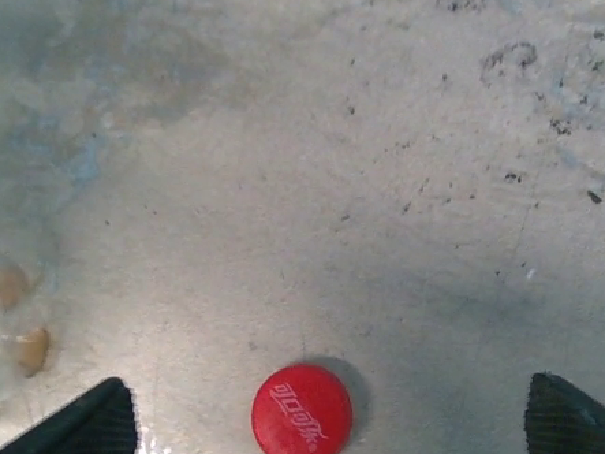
[request] the depth at pixel (x=232, y=21)? Answer in a sentence.
[reply] The depth is 21.5 centimetres.
[request] Tell me the distance from the camera to pixel (x=307, y=107). Tell me briefly.
[reply] About 19.9 centimetres from the camera.
[request] Tell me how far into the scene pixel (x=425, y=317) sits, measured from the camera. Answer in a sentence.
[reply] The camera is 17.1 centimetres from pixel (x=425, y=317).
[request] Work out whether pixel (x=283, y=56) or pixel (x=333, y=275) is the more distant one. Answer in a sentence.
[reply] Pixel (x=283, y=56) is deeper.
[request] Judge whether pixel (x=359, y=131) lies more than 15 centimetres away from the camera. (Y/N)
[reply] Y
[request] How far is pixel (x=307, y=107) located from pixel (x=333, y=275)? Tell me briefly.
[reply] ~6.4 centimetres
